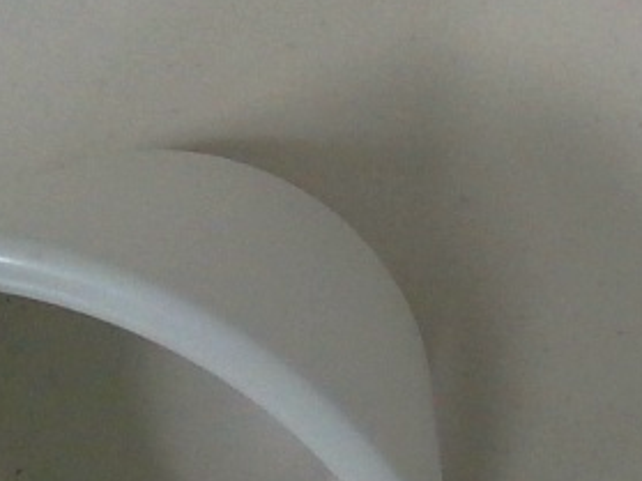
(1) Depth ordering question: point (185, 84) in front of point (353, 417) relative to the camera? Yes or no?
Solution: No
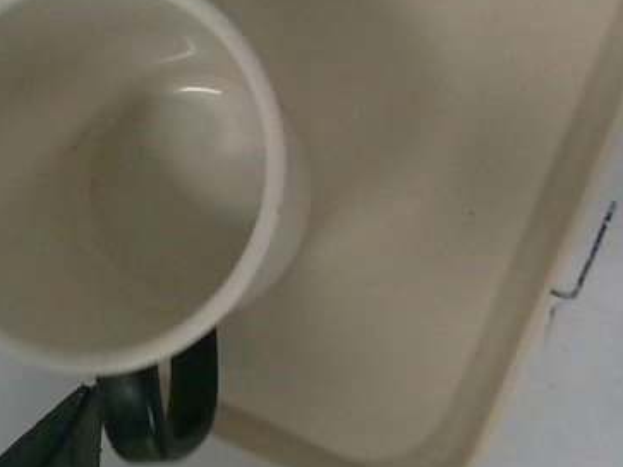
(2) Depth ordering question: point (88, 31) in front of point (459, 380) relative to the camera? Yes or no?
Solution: Yes
